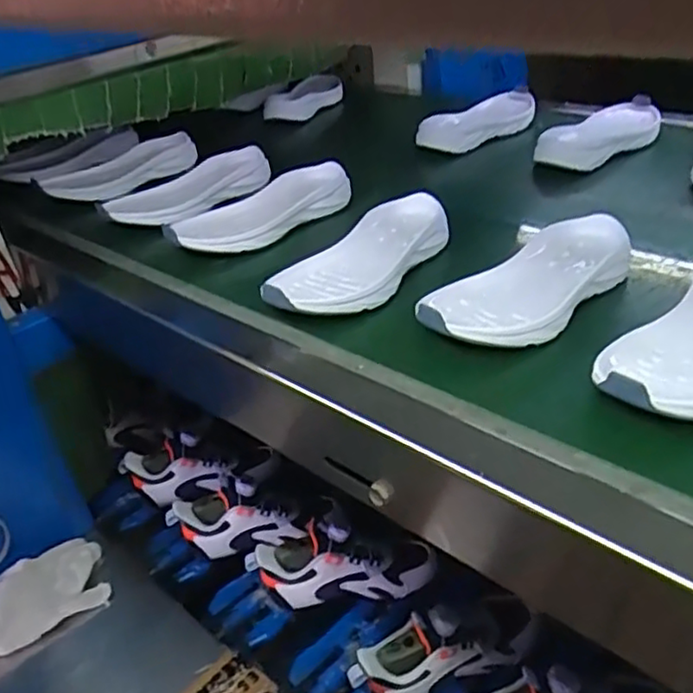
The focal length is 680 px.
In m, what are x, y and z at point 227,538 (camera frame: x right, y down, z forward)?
(-0.147, 0.238, 0.835)

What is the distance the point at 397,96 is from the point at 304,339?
74.0 centimetres

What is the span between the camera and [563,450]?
39.4cm

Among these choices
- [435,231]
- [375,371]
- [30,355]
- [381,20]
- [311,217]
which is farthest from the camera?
[381,20]

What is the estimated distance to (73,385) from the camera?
850mm

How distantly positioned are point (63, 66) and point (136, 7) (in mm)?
105

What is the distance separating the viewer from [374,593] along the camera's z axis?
781mm

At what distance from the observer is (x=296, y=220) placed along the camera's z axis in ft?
2.24

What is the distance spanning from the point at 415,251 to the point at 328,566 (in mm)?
378

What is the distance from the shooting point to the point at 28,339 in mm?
749

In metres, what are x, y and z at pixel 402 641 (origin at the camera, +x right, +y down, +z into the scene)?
(0.055, 0.291, 0.666)

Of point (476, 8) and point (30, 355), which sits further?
point (476, 8)

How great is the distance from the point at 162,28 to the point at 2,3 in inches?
7.96

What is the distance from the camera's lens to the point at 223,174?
78.1 cm

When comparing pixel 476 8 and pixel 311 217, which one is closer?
pixel 311 217

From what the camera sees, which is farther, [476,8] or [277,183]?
[476,8]

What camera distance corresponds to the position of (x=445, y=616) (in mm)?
664

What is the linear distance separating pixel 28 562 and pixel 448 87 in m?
0.96

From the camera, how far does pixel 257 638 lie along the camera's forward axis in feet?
2.50

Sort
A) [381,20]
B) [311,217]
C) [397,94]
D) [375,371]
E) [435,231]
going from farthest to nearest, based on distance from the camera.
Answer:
1. [397,94]
2. [381,20]
3. [311,217]
4. [435,231]
5. [375,371]

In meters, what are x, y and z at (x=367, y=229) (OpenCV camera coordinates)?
(0.019, -0.107, 0.617)

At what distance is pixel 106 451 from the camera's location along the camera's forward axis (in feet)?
3.36

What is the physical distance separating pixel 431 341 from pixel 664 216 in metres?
0.33
